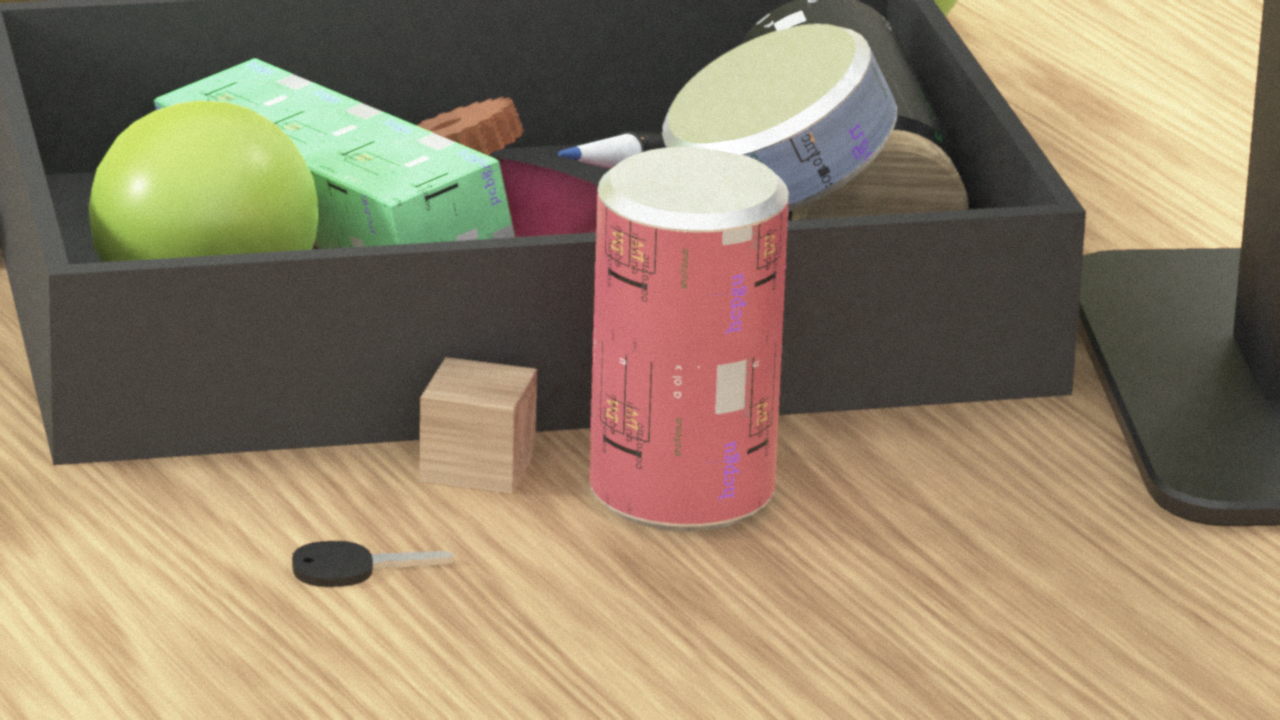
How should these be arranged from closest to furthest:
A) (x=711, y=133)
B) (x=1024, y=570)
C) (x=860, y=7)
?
(x=1024, y=570)
(x=711, y=133)
(x=860, y=7)

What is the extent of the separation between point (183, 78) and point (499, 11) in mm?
131

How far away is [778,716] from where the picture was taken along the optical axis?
1628mm

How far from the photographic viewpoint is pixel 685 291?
1699mm

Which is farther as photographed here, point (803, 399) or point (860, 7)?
point (860, 7)

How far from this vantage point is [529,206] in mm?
1961

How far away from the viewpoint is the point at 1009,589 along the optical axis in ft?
5.62

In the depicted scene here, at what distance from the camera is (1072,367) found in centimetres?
184.7

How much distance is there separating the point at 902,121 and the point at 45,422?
13.81 inches

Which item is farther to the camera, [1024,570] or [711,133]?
[711,133]

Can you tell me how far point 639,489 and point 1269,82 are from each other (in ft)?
0.93

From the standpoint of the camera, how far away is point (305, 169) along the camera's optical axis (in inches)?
71.87

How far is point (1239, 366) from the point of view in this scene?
185.6cm

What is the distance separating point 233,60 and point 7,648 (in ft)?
1.34

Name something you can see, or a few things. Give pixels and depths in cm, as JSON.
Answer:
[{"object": "block", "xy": [478, 425], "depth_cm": 175.6}]

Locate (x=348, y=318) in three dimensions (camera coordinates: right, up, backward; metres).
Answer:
(-0.104, 0.015, -1.775)

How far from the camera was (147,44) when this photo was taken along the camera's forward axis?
1985 mm

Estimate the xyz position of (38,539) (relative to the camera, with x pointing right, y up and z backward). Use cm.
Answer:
(-20.9, -6.2, -172.4)
